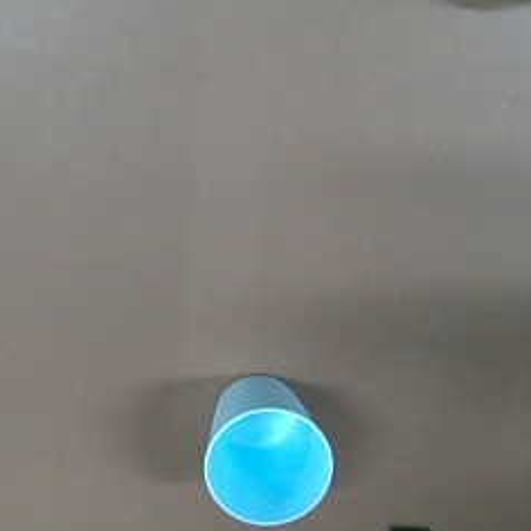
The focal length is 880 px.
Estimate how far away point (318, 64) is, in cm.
55.6
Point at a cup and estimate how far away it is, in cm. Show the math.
Position in the image: (271, 457)
Edges: (268, 376), (268, 525)
Apparent span = 525 - 376 = 149 px
Real span ≈ 9.5 cm
Depth = focal length * real span / apparent span = 880 * 9.5 / 149 = 56.1 cm
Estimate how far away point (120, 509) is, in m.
0.62
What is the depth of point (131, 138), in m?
0.56
